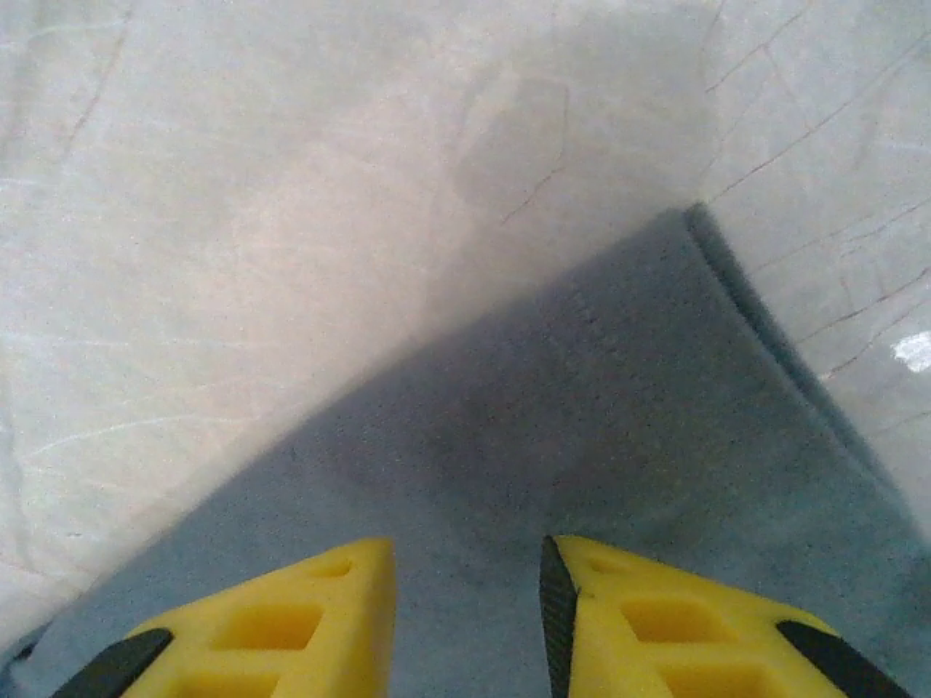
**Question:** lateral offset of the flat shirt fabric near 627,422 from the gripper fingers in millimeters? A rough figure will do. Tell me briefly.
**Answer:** 27 millimetres right, approximately.

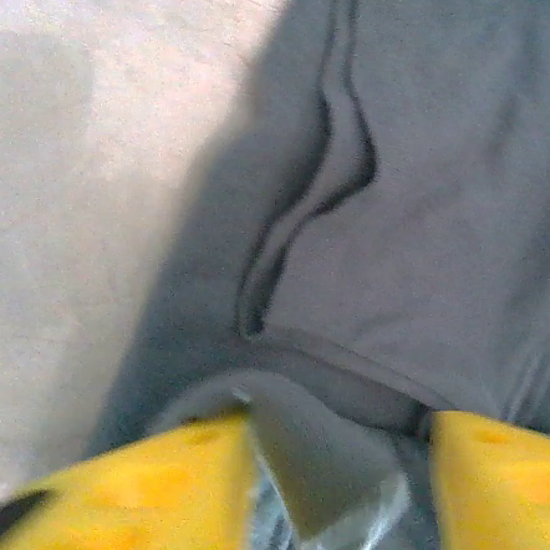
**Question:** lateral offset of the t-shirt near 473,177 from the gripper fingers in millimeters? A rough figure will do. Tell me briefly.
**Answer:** 50 millimetres right, approximately.

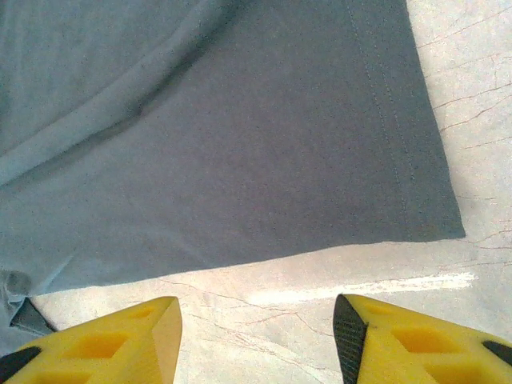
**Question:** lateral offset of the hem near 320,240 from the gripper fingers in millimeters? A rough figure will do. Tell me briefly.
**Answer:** 36 millimetres right, approximately.

